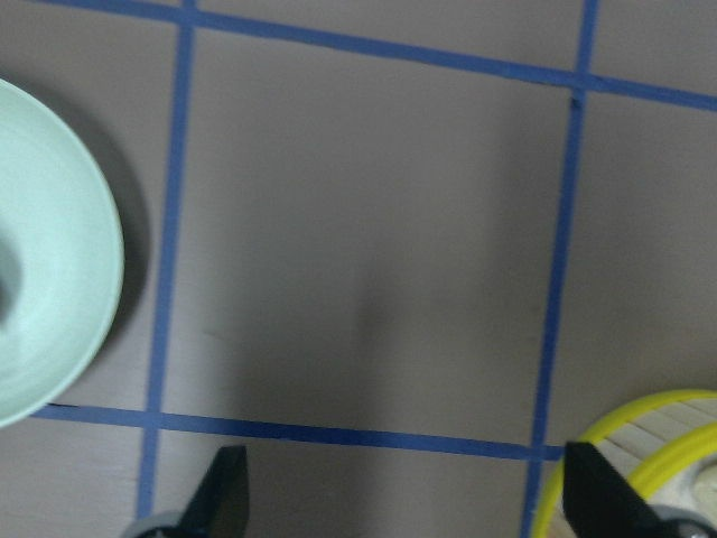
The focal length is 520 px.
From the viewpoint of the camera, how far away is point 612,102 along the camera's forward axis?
1.100 feet

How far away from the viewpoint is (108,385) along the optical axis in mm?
312

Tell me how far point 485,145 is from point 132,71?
0.219 meters

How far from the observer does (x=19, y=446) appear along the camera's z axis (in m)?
0.309

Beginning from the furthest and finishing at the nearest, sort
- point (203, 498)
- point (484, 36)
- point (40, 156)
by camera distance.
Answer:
point (484, 36)
point (40, 156)
point (203, 498)

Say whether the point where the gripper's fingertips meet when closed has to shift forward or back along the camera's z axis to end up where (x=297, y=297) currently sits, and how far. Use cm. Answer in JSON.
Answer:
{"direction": "forward", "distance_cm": 16.1}

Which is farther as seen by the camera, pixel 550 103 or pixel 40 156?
pixel 550 103

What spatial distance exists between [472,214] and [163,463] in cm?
24.6

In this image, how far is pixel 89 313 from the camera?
0.299 meters

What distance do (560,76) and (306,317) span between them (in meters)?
0.223

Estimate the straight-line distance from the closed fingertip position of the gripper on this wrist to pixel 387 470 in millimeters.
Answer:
183

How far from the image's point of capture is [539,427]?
1.107ft

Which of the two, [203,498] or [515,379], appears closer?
[203,498]

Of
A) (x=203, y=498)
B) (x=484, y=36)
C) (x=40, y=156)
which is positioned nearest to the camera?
(x=203, y=498)

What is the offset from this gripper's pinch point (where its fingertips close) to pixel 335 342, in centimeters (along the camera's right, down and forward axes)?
(-2.9, -1.2, 16.4)

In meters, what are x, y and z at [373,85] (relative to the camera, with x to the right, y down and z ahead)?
(0.006, -0.113, 0.321)

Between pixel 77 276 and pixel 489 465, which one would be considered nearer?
pixel 77 276

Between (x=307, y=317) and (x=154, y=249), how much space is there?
10.1 cm

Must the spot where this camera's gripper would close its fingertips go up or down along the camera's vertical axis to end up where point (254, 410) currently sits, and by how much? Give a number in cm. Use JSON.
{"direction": "down", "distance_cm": 3.0}

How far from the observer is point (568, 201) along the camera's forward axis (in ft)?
1.098

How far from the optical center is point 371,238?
0.324 meters

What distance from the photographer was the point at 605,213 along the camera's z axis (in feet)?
1.107

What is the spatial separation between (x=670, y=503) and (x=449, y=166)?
9.12 inches

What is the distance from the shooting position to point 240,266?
317 mm

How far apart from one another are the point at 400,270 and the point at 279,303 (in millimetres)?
78

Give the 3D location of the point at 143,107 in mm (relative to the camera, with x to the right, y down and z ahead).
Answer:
(-131, -96, 308)

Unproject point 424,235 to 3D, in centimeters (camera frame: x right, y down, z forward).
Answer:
(3.8, -2.0, 32.7)
